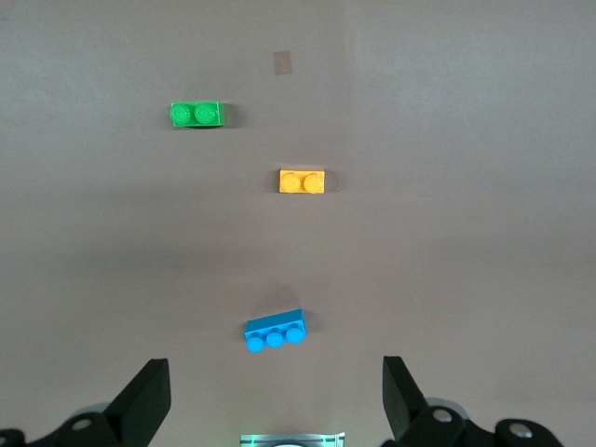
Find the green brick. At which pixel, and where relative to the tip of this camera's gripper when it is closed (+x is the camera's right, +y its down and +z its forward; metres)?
(197, 114), offset (-0.123, -0.209, 0.301)

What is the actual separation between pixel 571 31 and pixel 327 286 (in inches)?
19.77

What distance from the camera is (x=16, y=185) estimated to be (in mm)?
537

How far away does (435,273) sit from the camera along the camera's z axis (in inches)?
23.17

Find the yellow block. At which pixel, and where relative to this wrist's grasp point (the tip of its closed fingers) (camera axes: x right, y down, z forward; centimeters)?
(303,182), offset (1.3, -12.6, 34.1)

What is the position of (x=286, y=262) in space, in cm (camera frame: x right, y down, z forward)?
(-2.3, 5.5, 57.9)

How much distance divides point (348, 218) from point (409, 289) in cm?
16.0

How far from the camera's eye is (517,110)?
52.1 cm

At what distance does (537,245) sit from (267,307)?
1.477 ft

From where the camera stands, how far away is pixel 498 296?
60.2 cm

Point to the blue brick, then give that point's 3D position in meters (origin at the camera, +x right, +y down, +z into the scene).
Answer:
[277, 330], at (-0.038, 0.162, 0.568)

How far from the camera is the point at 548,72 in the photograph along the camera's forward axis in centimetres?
50.8

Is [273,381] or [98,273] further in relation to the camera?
[273,381]

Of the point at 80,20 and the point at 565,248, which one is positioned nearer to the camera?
the point at 80,20

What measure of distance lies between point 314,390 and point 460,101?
0.53 metres

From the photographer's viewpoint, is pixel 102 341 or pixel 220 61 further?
pixel 102 341

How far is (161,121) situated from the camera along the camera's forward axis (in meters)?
0.52

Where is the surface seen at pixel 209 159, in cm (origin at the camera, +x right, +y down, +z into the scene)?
(-13.4, -10.0, 53.4)

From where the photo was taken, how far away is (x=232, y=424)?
66.4 cm

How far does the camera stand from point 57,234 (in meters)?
0.56
